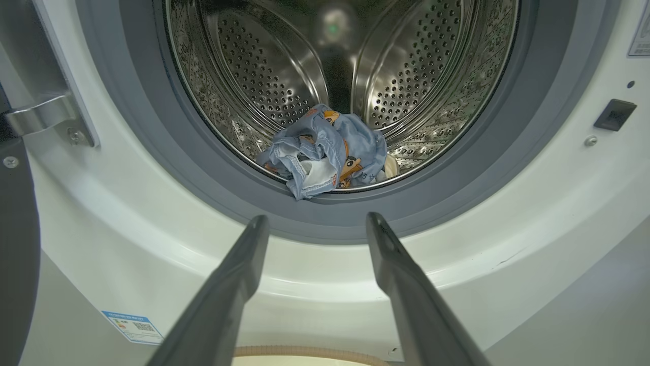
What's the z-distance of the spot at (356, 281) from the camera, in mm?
275 mm
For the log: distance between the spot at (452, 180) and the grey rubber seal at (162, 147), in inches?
9.7 in
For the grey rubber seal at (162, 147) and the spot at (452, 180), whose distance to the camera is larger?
the spot at (452, 180)
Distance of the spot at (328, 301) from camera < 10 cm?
no
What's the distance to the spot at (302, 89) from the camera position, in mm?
510 mm
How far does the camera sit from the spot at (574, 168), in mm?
185 mm
